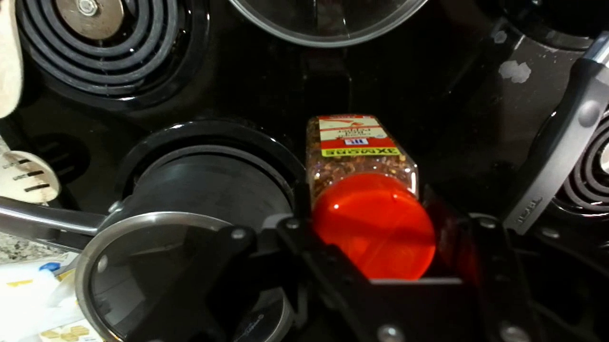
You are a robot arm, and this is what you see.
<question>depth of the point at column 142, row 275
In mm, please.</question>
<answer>roughly 305mm</answer>
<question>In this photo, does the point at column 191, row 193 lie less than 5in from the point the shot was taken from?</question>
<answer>nope</answer>
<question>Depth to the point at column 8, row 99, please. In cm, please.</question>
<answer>roughly 31.6cm</answer>
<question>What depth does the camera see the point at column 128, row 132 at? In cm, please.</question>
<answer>roughly 35.7cm</answer>
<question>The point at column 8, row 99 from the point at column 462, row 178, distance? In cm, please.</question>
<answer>roughly 45.9cm</answer>
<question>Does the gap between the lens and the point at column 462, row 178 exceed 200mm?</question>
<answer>yep</answer>
